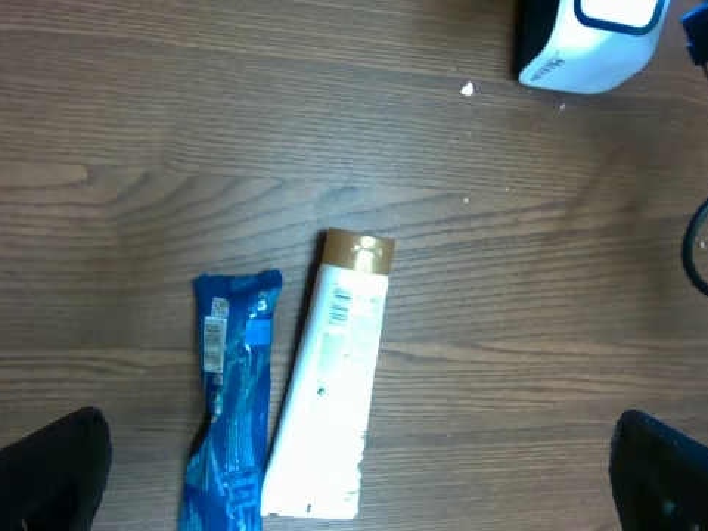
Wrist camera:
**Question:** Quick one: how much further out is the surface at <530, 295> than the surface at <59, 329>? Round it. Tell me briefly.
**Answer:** by 8 cm

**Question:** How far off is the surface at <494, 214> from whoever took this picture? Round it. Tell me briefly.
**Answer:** Maybe 39 cm.

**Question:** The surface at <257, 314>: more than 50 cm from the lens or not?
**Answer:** no

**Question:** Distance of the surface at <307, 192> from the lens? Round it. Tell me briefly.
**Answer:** 36 cm or so.

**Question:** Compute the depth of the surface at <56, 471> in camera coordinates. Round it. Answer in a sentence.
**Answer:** I'd estimate 8 cm.

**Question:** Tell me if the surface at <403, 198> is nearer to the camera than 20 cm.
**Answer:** no

